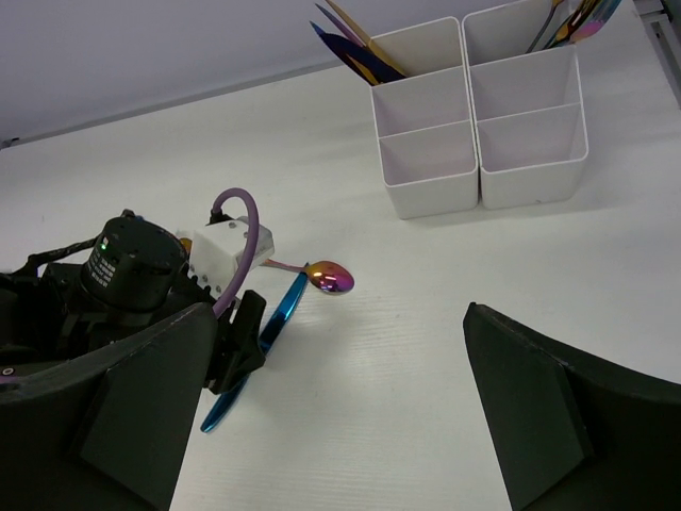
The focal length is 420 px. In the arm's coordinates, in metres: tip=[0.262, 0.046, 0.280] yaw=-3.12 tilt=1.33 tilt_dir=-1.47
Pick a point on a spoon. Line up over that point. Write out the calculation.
Spoon: at (327, 276)
Going straight down, the gripper lands at: (430, 404)
Error right in the image ≈ -0.099 m
Error up in the image ≈ 0.137 m
Image right, in the arm's axes = (cos(yaw), sin(yaw)) = (cos(-3.12), sin(-3.12)) = (-1.000, -0.022)
Image up, in the arm's axes = (-sin(yaw), cos(yaw)) = (0.022, -1.000)
Move = error right × image right + error up × image up = -0.099 × (-1.000, -0.022) + 0.137 × (0.022, -1.000) = (0.102, -0.135) m
Target = tip + move = (0.262, 0.046) + (0.102, -0.135) = (0.364, -0.089) m
Length of the move = √(0.102² + (-0.135)²) = 0.169 m
Already lined up (within 0.02 m)? 0.169 ≥ 0.02, so no
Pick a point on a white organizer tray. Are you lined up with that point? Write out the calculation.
White organizer tray: at (483, 105)
Going straight down, the gripper lands at: (430, 404)
Error right in the image ≈ 0.090 m
Error up in the image ≈ 0.290 m
Image right, in the arm's axes = (cos(yaw), sin(yaw)) = (cos(-3.12), sin(-3.12)) = (-1.000, -0.022)
Image up, in the arm's axes = (-sin(yaw), cos(yaw)) = (0.022, -1.000)
Move = error right × image right + error up × image up = 0.090 × (-1.000, -0.022) + 0.290 × (0.022, -1.000) = (-0.084, -0.292) m
Target = tip + move = (0.262, 0.046) + (-0.084, -0.292) = (0.178, -0.246) m
Length of the move = √((-0.084)² + (-0.292)²) = 0.304 m
Lined up (within 0.02 m)? 0.304 ≥ 0.02, so no
